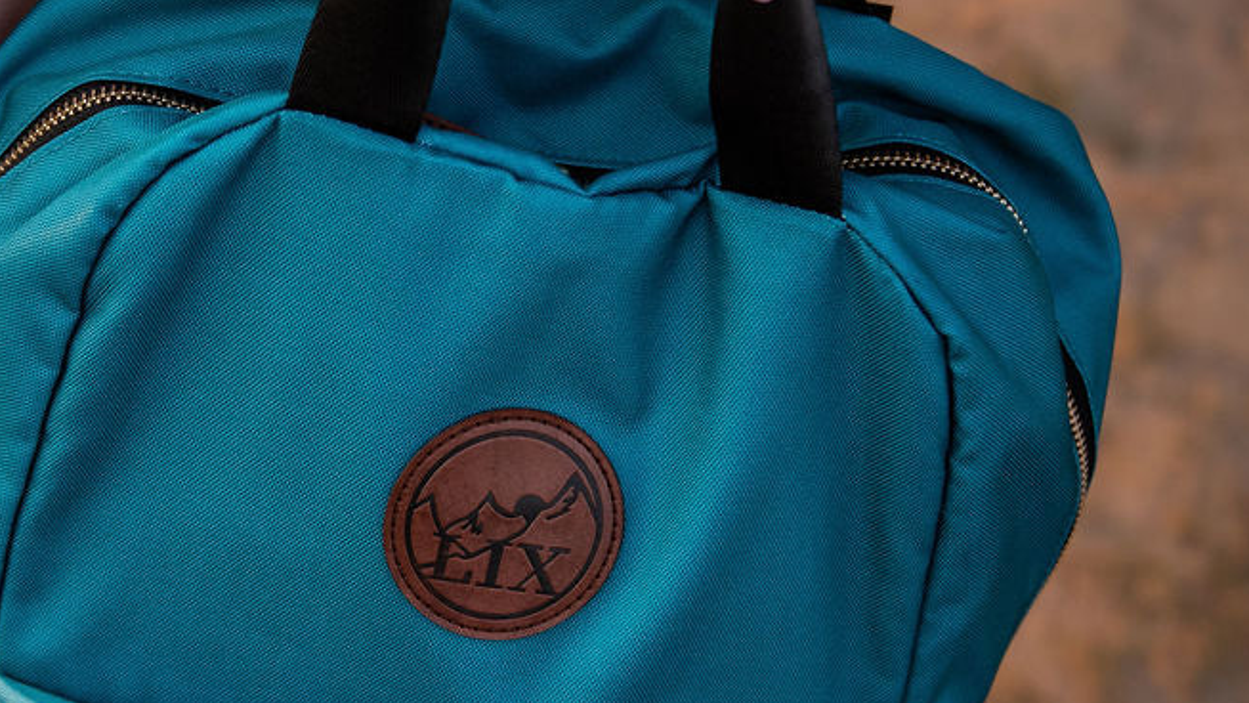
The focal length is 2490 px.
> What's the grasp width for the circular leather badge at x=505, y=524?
Approximately 6.0cm
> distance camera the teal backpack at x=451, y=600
Approximately 62.2cm
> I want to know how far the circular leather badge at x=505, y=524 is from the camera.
Approximately 61.6cm
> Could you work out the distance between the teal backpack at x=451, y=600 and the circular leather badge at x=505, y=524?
Approximately 2.4cm
